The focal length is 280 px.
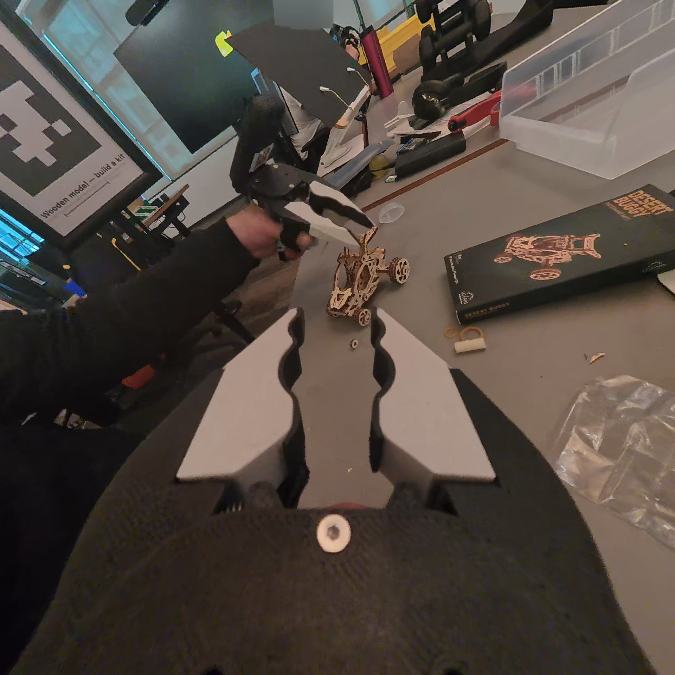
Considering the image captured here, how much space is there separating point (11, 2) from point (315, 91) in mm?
4766

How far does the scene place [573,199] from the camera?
0.322 meters

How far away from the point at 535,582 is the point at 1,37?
823 mm

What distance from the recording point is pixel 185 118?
3.057 meters

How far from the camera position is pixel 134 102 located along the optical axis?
4.090 metres

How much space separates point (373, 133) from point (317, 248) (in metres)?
0.614

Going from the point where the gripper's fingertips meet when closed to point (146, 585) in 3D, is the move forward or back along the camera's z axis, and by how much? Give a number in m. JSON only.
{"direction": "back", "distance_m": 0.109}

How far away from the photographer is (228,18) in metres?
2.520

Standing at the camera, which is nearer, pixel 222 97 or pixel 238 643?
pixel 238 643

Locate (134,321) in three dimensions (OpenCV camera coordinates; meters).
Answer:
(-0.265, -0.020, 0.369)

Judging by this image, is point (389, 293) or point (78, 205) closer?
point (389, 293)

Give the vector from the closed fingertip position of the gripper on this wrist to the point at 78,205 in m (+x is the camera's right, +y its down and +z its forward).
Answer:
(-0.490, -0.234, 0.383)

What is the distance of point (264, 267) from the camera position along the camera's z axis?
8.305ft

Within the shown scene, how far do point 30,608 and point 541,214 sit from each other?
58.0 cm

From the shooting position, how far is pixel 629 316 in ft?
0.713

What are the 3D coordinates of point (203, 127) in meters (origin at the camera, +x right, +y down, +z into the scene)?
(-1.472, -2.307, 3.116)

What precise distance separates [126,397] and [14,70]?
217.2 centimetres

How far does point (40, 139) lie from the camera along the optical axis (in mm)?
483

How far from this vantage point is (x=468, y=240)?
1.197 feet

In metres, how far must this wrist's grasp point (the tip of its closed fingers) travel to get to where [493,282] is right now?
0.192

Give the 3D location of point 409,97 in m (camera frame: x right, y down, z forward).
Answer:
(0.248, -0.825, 0.973)

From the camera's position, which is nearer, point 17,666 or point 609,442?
point 17,666

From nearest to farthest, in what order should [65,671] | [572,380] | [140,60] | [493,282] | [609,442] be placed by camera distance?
[65,671], [609,442], [572,380], [493,282], [140,60]

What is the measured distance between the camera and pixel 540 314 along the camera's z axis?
0.252m

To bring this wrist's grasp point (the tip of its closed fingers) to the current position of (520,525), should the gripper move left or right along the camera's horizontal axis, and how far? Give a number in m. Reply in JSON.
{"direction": "right", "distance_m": 0.035}

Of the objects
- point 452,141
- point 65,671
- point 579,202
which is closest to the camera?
point 65,671

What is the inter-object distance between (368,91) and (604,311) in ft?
3.151
